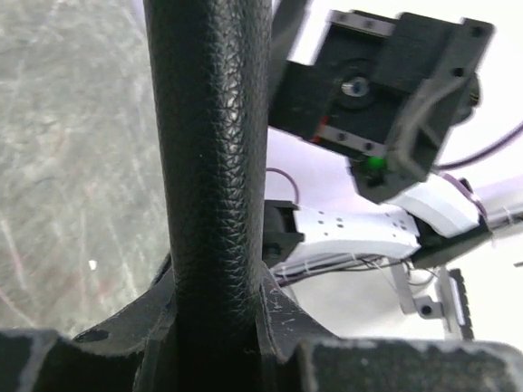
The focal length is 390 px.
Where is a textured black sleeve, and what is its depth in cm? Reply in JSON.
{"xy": [208, 33], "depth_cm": 6.2}
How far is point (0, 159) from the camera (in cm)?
31.8
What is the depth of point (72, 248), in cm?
36.2
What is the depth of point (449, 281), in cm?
70.0
